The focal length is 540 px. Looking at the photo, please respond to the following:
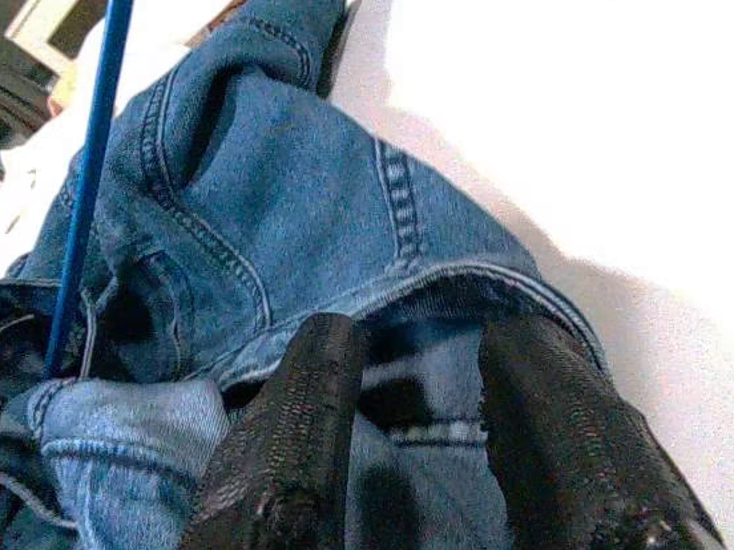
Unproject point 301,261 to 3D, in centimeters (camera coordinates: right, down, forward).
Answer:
(-2.4, -0.5, 19.9)

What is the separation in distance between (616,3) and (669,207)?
0.094 metres

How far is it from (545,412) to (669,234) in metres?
0.091

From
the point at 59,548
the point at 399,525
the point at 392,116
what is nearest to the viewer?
the point at 399,525

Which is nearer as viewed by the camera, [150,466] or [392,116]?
[150,466]

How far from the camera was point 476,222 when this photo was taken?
155 millimetres

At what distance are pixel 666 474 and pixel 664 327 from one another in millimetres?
78

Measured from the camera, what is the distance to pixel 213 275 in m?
0.218

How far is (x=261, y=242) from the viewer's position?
210 mm

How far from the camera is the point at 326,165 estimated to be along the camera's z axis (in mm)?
200

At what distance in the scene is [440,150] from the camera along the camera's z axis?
0.221 meters

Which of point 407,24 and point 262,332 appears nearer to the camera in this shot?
point 262,332

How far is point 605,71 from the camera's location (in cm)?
17.7

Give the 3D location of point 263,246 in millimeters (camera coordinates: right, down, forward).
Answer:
(-40, -11, 209)

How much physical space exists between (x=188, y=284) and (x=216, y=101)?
7.8 cm

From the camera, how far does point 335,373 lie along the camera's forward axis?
0.076 meters

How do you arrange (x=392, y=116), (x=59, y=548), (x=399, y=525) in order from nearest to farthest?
(x=399, y=525) < (x=59, y=548) < (x=392, y=116)

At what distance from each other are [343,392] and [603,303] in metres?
0.091

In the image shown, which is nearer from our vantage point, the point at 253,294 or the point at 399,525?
the point at 399,525

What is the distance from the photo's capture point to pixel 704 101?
14.7 cm

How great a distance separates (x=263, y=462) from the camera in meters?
0.061

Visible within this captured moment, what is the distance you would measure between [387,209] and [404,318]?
2.04 inches

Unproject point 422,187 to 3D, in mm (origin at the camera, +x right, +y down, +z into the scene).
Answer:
(18, -28, 173)
